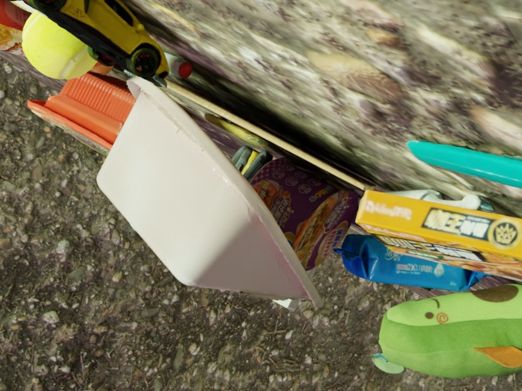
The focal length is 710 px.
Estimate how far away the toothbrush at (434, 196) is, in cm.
55.5
